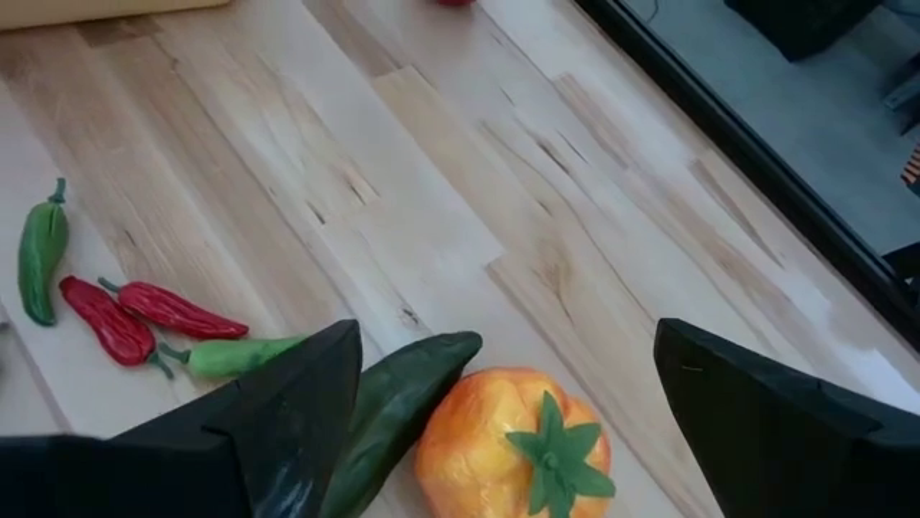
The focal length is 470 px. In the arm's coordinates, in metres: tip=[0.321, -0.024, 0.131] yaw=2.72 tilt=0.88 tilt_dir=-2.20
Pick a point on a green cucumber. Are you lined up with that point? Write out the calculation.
Green cucumber: at (398, 410)
Where the gripper would land if lowered straight down: (435, 416)
Error right in the picture ≈ -0.014 m
Error up in the picture ≈ 0.004 m
Picture right, in the arm's axes = (cos(yaw), sin(yaw)) = (cos(2.72), sin(2.72)) = (-0.912, 0.409)
Picture up, in the arm's axes = (-sin(yaw), cos(yaw)) = (-0.409, -0.912)
Move = error right × picture right + error up × picture up = -0.014 × (-0.912, 0.409) + 0.004 × (-0.409, -0.912) = (0.011, -0.009) m
New position = tip + move = (0.321, -0.024) + (0.011, -0.009) = (0.332, -0.033) m
Distance to move = √(0.011² + (-0.009)²) = 0.014 m
Lined up (within 0.02 m)? 0.014 < 0.02, so yes
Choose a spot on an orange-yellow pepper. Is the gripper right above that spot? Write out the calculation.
Orange-yellow pepper: at (525, 442)
Where the gripper would land if lowered straight down: (435, 416)
Error right in the picture ≈ 0.030 m
Error up in the picture ≈ -0.013 m
Picture right, in the arm's axes = (cos(yaw), sin(yaw)) = (cos(2.72), sin(2.72)) = (-0.912, 0.409)
Picture up, in the arm's axes = (-sin(yaw), cos(yaw)) = (-0.409, -0.912)
Move = error right × picture right + error up × picture up = 0.030 × (-0.912, 0.409) + (-0.013) × (-0.409, -0.912) = (-0.022, 0.024) m
New position = tip + move = (0.321, -0.024) + (-0.022, 0.024) = (0.299, 0.000) m
Distance to move = √((-0.022)² + 0.024²) = 0.033 m
Lined up (within 0.02 m)? 0.033 ≥ 0.02, so no
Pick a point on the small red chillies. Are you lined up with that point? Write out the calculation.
Small red chillies: at (117, 324)
Where the gripper would land if lowered straight down: (435, 416)
Error right in the picture ≈ -0.139 m
Error up in the picture ≈ 0.035 m
Picture right, in the arm's axes = (cos(yaw), sin(yaw)) = (cos(2.72), sin(2.72)) = (-0.912, 0.409)
Picture up, in the arm's axes = (-sin(yaw), cos(yaw)) = (-0.409, -0.912)
Move = error right × picture right + error up × picture up = -0.139 × (-0.912, 0.409) + 0.035 × (-0.409, -0.912) = (0.112, -0.089) m
New position = tip + move = (0.321, -0.024) + (0.112, -0.089) = (0.433, -0.113) m
Distance to move = √(0.112² + (-0.089)²) = 0.143 m
Lined up (within 0.02 m)? 0.143 ≥ 0.02, so no
